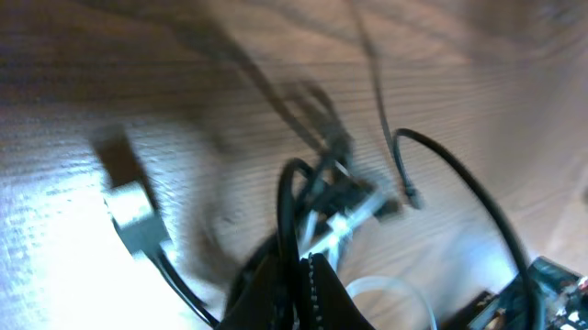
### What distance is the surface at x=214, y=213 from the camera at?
14.2 centimeters

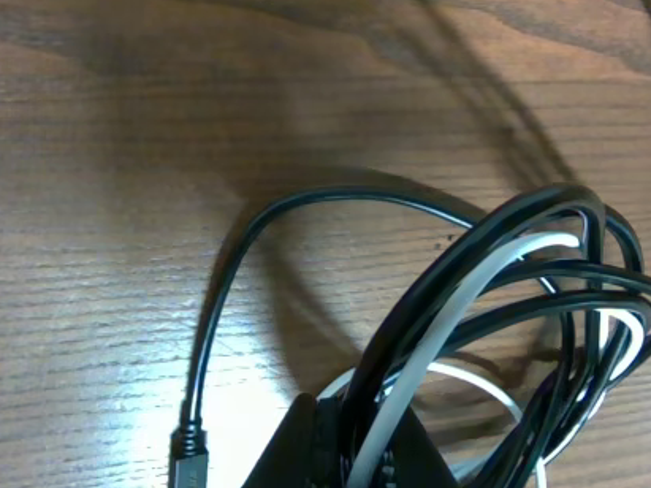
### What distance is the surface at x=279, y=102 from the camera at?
15.1 centimeters

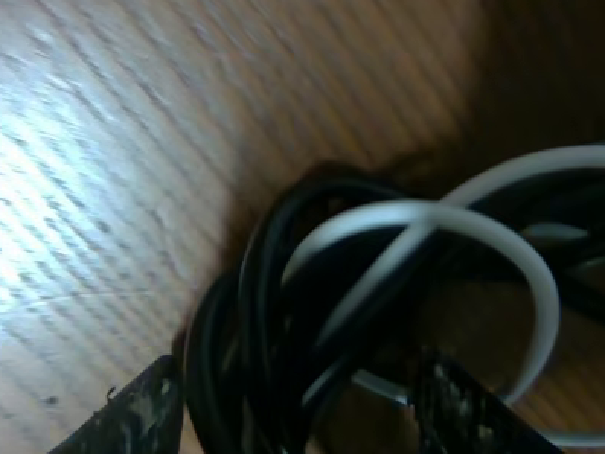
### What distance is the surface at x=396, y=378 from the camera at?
10.2 centimeters

